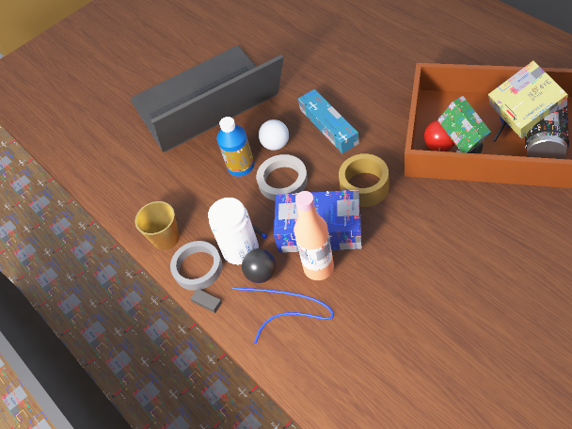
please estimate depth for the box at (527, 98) 1.29m
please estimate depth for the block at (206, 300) 1.25m
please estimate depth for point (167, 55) 1.69m
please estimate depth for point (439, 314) 1.18m
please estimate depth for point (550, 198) 1.29m
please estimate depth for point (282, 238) 1.26m
